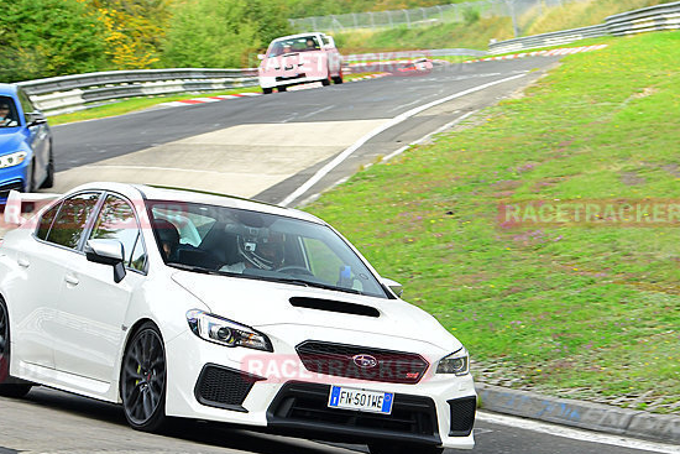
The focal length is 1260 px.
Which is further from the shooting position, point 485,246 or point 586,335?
point 485,246

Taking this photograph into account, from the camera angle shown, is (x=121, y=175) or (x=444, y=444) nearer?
(x=444, y=444)

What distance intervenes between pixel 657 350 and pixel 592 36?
147 ft

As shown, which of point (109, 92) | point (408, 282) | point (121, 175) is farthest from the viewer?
point (109, 92)

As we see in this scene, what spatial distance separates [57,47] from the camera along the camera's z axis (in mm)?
45196

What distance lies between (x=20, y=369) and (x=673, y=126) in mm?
13803

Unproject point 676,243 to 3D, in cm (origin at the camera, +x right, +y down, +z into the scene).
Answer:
(375, 18, 1393)

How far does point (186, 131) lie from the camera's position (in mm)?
26988

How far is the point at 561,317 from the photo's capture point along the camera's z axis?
11.9 meters

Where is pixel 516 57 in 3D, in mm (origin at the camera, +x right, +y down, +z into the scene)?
(6557, -6303, 46727)

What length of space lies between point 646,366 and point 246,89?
4042 centimetres

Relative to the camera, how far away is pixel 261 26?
7628 centimetres

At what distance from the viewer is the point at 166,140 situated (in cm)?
2552

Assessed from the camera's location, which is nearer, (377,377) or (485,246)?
(377,377)

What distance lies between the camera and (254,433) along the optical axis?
28.7ft

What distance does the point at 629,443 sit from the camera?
881cm

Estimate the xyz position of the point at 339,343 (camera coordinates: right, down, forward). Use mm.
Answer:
(-4, 684, 7391)

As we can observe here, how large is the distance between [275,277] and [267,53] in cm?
3322

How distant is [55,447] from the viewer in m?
6.78

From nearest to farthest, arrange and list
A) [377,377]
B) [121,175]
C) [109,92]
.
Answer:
1. [377,377]
2. [121,175]
3. [109,92]

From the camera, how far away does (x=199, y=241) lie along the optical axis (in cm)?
837

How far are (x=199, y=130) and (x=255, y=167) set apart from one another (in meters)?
5.76

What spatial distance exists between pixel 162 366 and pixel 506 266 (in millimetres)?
7089
